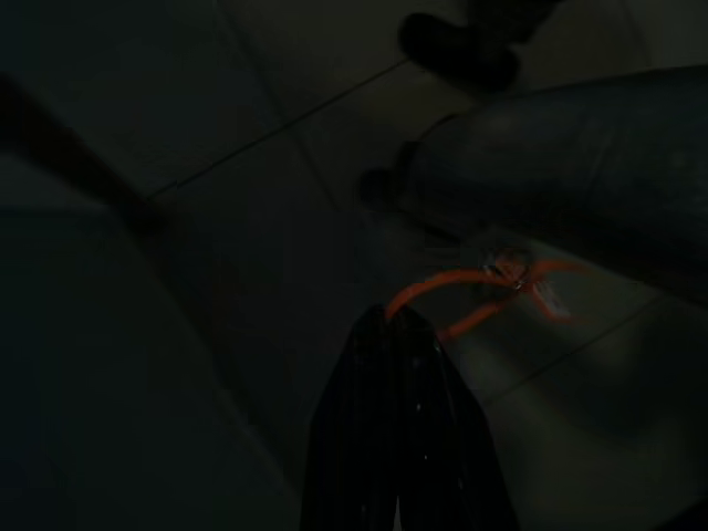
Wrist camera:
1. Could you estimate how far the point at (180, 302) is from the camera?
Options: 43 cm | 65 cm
65 cm
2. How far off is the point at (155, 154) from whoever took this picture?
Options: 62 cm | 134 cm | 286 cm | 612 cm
62 cm
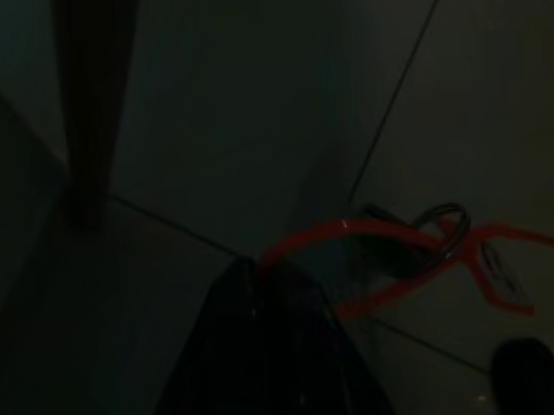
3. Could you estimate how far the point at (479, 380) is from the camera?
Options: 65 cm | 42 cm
65 cm
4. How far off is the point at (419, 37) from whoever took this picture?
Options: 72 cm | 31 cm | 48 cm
72 cm
